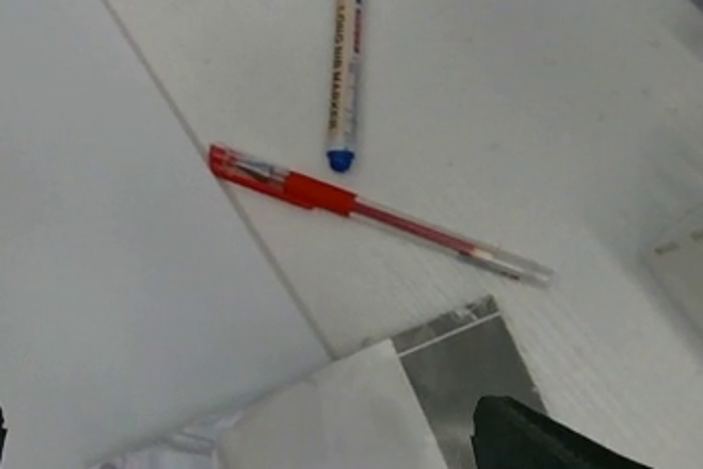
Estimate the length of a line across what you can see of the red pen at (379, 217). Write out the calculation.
Real span: about 14.6 cm
Opposite edges: (208, 158), (551, 277)
Span in the image = sqrt((551 - 208)^2 + (277 - 158)^2) = 363 px
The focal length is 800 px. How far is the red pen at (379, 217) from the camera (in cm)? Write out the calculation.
Distance from the camera = focal length * real span / span in the image = 800 * 14.6 / 363 = 32.2 cm
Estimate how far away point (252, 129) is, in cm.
33.5
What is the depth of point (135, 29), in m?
0.348
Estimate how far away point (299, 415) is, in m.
0.304
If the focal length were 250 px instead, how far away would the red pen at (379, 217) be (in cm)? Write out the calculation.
Distance from the camera = focal length * real span / span in the image = 250 * 14.6 / 363 = 10.1 cm
